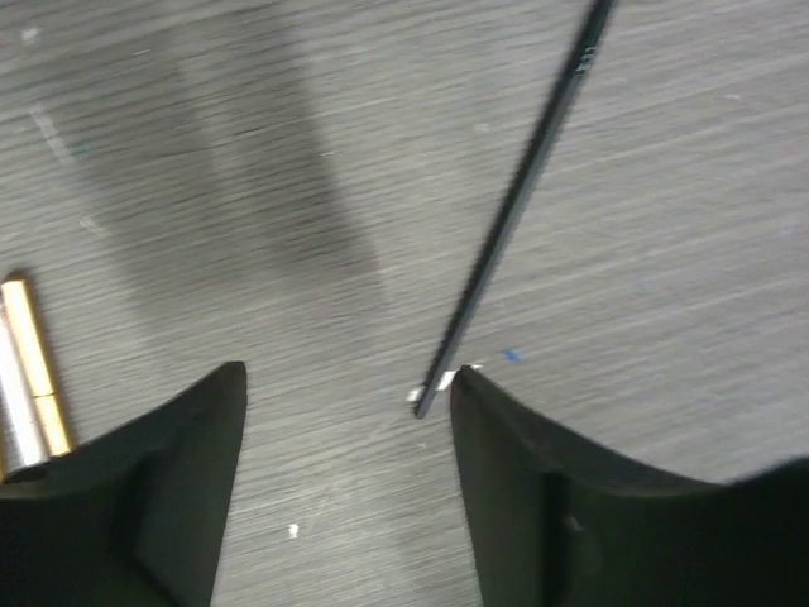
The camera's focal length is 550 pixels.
How far must the fingertips go to be at the black tube? Report lengths in m. Number only.
0.119

